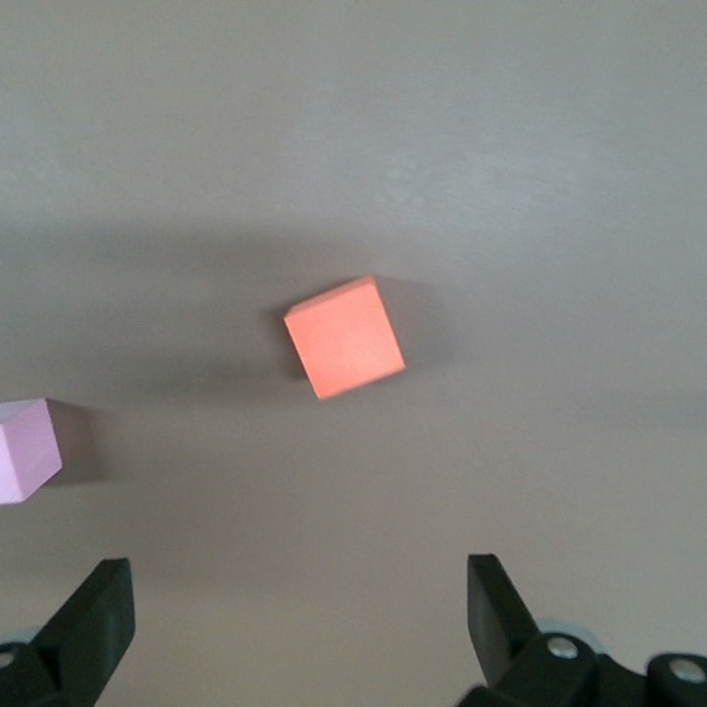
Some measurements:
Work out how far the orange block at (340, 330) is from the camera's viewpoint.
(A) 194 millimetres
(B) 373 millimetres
B
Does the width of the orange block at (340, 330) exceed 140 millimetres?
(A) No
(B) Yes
A
